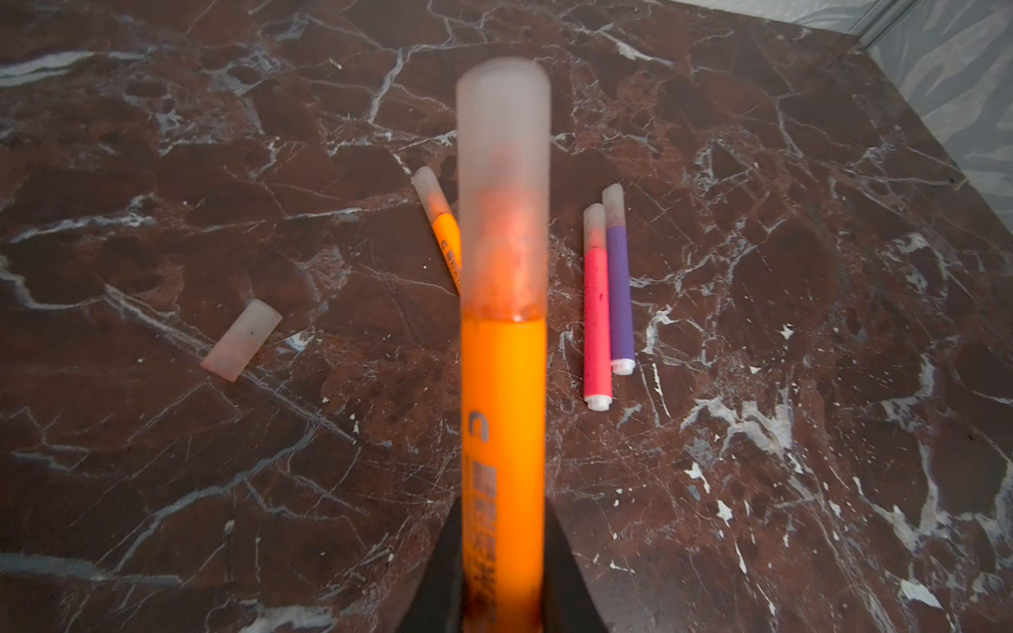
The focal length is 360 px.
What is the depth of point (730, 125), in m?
0.356
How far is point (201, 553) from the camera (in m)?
0.145
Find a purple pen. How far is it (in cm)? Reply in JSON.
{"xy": [620, 306], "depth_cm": 22.4}
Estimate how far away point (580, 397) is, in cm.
20.9
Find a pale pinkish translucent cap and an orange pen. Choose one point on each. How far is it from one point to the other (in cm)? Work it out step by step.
Pale pinkish translucent cap: at (596, 212), depth: about 25.0 cm
Orange pen: at (504, 88), depth: about 5.5 cm
Difference in the image plane: about 7.3 cm
Depth difference = 25.0 - 5.5 = 19.5 cm
Distance = sqrt(difference in the image plane^2 + depth difference^2) = sqrt(7.3^2 + 19.5^2) = 20.8 cm
